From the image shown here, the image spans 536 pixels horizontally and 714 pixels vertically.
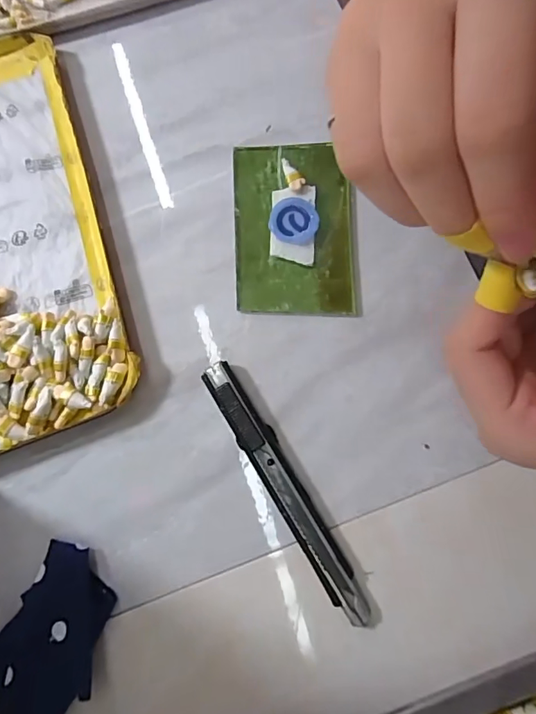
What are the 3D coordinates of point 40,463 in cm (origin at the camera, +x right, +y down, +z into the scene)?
(-11.4, 5.0, 25.2)

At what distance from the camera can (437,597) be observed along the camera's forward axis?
233 mm

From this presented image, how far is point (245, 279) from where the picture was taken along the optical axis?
9.96 inches

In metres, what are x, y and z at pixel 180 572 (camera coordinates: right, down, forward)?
(-0.040, 0.098, 0.242)

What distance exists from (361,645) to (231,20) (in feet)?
1.18

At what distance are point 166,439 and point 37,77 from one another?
242 millimetres

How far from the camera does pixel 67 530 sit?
0.806 feet

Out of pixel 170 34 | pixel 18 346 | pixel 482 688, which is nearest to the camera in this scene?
pixel 482 688

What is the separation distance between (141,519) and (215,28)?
0.30 meters

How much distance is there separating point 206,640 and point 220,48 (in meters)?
0.33

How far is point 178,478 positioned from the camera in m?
0.24

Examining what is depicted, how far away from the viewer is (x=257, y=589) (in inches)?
9.30

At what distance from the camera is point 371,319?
24.9 centimetres

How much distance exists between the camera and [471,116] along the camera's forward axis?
0.10 metres

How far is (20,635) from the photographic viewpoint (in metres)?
0.23

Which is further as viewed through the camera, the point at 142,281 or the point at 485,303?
the point at 142,281

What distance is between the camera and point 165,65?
0.905ft

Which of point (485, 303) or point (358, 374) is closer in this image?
point (485, 303)

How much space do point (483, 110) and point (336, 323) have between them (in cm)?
15.7

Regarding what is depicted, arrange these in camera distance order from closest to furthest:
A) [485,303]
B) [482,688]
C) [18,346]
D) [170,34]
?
[485,303] < [482,688] < [18,346] < [170,34]

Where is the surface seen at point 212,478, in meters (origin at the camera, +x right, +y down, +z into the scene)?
(-0.026, 0.057, 0.244)

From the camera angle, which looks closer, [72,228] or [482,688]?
[482,688]

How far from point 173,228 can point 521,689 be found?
26.8 cm
